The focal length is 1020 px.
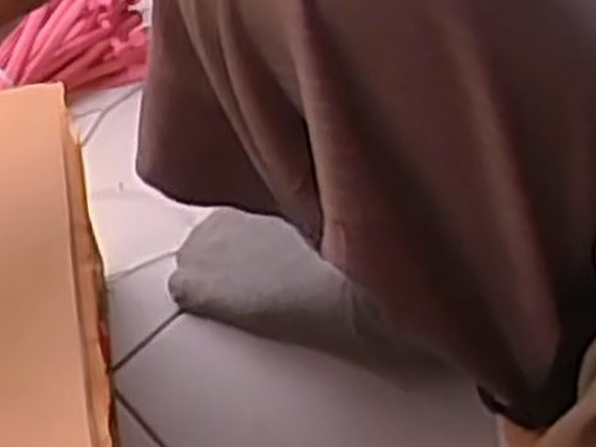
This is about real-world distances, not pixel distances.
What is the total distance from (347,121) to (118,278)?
1.159 feet

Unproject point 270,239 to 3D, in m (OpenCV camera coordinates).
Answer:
(-0.020, 0.011, 0.696)

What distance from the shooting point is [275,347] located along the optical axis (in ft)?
2.271

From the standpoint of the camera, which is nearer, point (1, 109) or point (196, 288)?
point (1, 109)

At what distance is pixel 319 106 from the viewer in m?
0.377

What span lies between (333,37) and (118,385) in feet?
1.254

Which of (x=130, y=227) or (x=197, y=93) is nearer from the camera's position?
(x=197, y=93)

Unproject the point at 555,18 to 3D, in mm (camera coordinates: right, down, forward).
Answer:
(97, -79, 406)

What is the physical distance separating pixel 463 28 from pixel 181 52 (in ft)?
0.526

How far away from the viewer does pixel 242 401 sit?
0.676 meters

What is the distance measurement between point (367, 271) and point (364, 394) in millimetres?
289

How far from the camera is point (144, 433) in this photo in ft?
2.170

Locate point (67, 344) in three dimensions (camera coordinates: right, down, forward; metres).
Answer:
(-0.102, 0.054, 0.442)

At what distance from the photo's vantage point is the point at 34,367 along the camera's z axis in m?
0.436

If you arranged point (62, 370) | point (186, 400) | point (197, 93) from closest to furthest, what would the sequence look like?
point (62, 370) < point (197, 93) < point (186, 400)

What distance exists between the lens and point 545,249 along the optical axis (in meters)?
0.432

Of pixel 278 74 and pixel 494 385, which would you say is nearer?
pixel 278 74

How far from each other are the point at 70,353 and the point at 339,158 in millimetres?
152

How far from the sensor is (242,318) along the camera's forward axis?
686 millimetres

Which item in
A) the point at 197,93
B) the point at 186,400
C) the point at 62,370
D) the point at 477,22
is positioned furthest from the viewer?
the point at 186,400

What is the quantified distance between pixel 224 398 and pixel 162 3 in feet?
0.994

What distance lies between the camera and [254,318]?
683mm

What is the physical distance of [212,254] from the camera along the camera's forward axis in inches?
27.49
